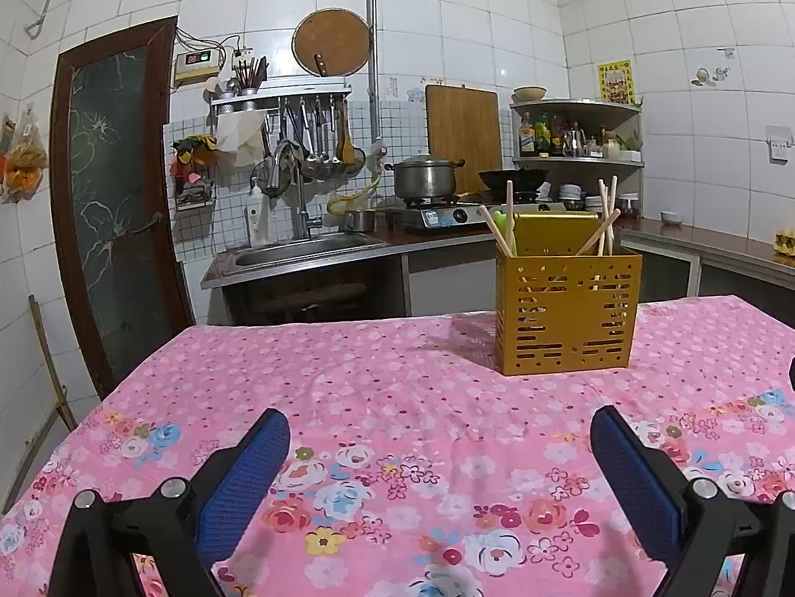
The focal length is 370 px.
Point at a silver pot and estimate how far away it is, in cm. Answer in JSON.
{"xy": [425, 180], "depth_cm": 131.2}
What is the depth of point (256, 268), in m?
0.930
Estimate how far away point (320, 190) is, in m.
1.439
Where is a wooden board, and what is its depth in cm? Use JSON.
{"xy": [463, 133], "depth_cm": 169.4}
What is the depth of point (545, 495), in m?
0.222
